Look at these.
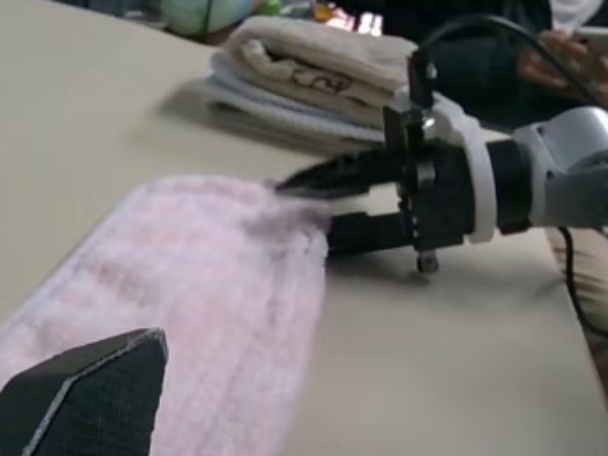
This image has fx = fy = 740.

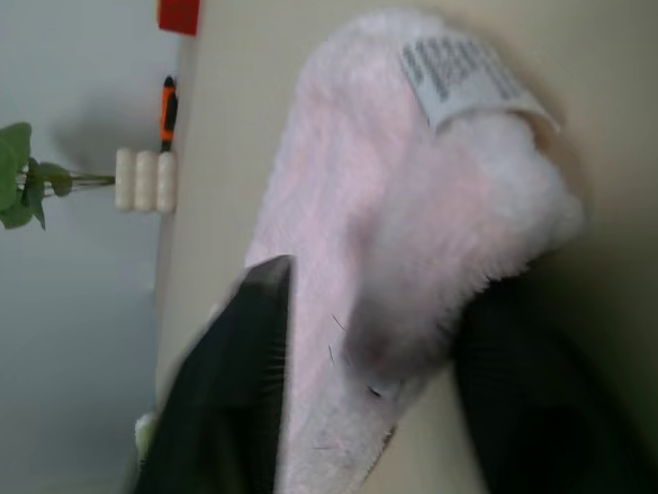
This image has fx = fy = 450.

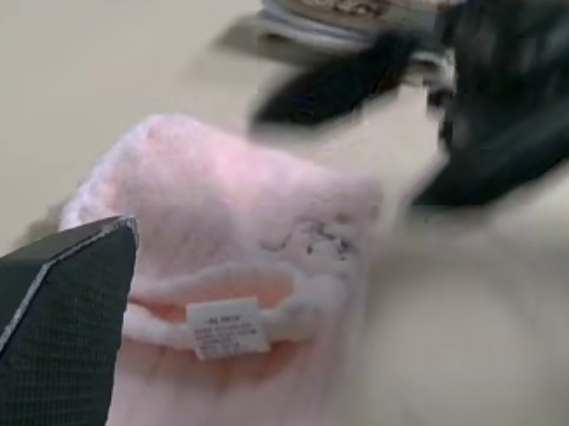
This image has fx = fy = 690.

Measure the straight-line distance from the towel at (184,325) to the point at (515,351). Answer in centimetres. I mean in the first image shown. Estimated: 16.9 cm.
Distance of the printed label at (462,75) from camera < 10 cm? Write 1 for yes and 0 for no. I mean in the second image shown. 1
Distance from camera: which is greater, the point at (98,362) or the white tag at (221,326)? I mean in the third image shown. The white tag at (221,326) sits farther back.
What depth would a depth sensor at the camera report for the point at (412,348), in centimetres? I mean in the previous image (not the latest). 7.5 cm, roughly.
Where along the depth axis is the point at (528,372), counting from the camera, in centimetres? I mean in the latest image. The depth is 27.5 cm.
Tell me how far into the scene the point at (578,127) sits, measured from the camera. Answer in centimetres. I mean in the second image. Maybe 7.3 cm.
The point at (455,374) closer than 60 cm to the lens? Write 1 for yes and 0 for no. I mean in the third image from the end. 1
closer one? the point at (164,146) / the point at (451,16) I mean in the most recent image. The point at (451,16) is nearer the lens.
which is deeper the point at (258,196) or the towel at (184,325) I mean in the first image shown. The point at (258,196) is the farther one.
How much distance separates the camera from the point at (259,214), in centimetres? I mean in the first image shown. 43.3 cm.
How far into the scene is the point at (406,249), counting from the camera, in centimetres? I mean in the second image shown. That's 7.4 cm.
